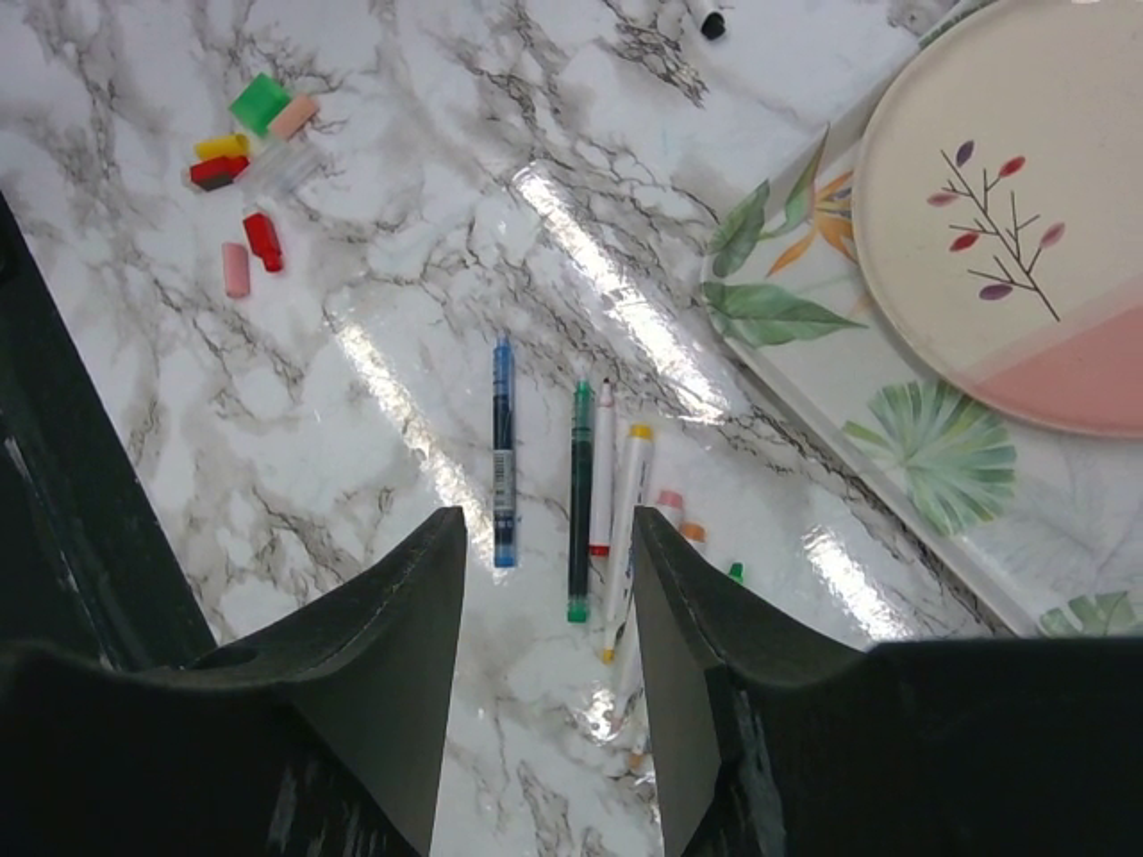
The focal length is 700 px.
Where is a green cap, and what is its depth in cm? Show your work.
Pixel: (263, 99)
Edges: (243, 125), (275, 85)
Span in pixels = sqrt((275 - 243)^2 + (125 - 85)^2) = 51 px
True span ≈ 3.1 cm
Depth = focal length * true span / span in pixels = 700 * 3.1 / 51 = 42.5 cm
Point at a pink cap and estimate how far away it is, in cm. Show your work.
Pixel: (236, 259)
Edges: (235, 243), (237, 296)
Span in pixels = sqrt((237 - 235)^2 + (296 - 243)^2) = 53 px
True span ≈ 3.2 cm
Depth = focal length * true span / span in pixels = 700 * 3.2 / 53 = 42.3 cm
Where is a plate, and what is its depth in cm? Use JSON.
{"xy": [997, 183], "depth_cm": 31.0}
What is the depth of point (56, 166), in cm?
45.4
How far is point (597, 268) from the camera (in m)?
0.360
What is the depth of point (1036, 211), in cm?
30.4
